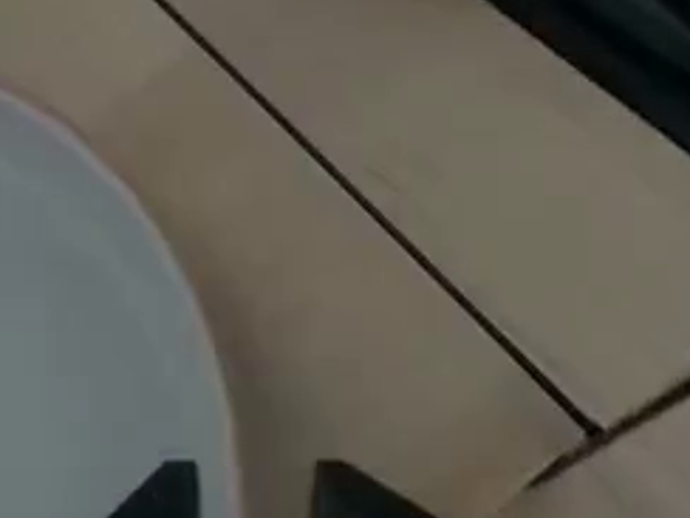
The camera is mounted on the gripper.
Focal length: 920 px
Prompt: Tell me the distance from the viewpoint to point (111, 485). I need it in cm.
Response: It's 16.3 cm away.

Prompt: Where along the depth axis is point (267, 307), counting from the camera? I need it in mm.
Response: That's 181 mm.

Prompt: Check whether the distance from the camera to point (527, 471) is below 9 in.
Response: yes

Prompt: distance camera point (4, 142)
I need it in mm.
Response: Its depth is about 174 mm.

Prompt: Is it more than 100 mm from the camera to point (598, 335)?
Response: yes

